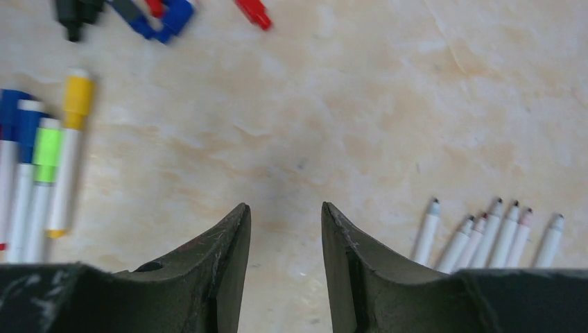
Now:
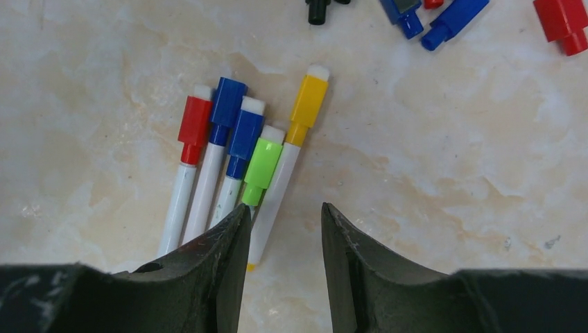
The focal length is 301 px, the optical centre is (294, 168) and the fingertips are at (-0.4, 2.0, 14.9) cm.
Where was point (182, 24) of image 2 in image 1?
out of view
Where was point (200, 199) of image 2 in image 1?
[3, 184]
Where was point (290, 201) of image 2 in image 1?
[84, 174]
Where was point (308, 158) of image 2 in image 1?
[93, 139]
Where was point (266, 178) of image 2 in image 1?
[53, 157]
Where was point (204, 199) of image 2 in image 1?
[6, 184]
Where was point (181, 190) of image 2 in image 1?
out of view
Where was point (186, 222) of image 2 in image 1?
out of view
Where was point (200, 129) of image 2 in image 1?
out of view
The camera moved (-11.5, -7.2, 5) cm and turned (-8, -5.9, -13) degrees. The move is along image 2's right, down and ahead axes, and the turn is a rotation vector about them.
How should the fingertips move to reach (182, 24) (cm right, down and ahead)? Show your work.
Same point in image 1: out of view, so can't triangulate
Estimated depth ~ 15.4 cm
Right of the camera = (x - centre x) * depth / focal length = (182 - 294) * 15.4 / 301 = -5.7 cm
Down from the camera = (y - centre y) * depth / focal length = (24 - 168) * 15.4 / 301 = -7.4 cm
Offset = (right, down, depth) - fingertips = (-5.7, -7.4, 15.4) - (-0.4, 2.0, 14.9) = (-5.3, -9.4, 0.5) cm
Between the fingers? no
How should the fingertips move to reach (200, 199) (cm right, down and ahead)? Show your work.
Same point in image 1: (3, 184)
Lens distortion: small
Without the rotation = (3, 184) rotated by (8, 5.9, 13) degrees = (61, 85)
Parallax in x = 61 - 200 = -139 px
Pixels from centre = 61 - 294 = -233 px
Depth = (focal length * move right - pixels from centre * move ahead) / parallax = (301 * (-11.5) - (-233) * 5) / (-139) = (-3461.5 - (-1165)) / (-139) = -2296.5 / (-139) = 16.5 cm
Right of the camera = (x - centre x) * depth / focal length = (200 - 294) * 16.5 / 301 = -5.2 cm
Down from the camera = (y - centre y) * depth / focal length = (199 - 168) * 16.5 / 301 = 1.7 cm
Offset = (right, down, depth) - fingertips = (-5.2, 1.7, 16.5) - (-0.4, 2.0, 14.9) = (-4.8, -0.3, 1.6) cm
Between the fingers? maybe
